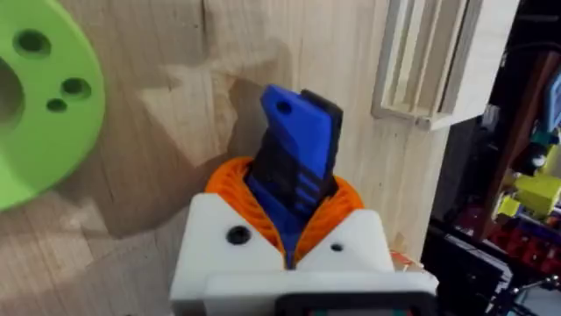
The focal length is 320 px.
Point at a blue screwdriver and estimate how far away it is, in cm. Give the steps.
Position in the image: (296, 158)
Edge pixels: (248, 169), (335, 186)
Span in the image = √((335 - 248)² + (186 - 169)²) = 89 px
Physical span ≈ 5.0 cm
Distance = focal length · physical span / span in the image = 320 · 5.0 / 89 = 18.0 cm
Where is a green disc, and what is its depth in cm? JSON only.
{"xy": [39, 104], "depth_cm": 11.4}
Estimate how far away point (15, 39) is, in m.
0.105
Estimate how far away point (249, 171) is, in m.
0.181
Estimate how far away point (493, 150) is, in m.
2.981
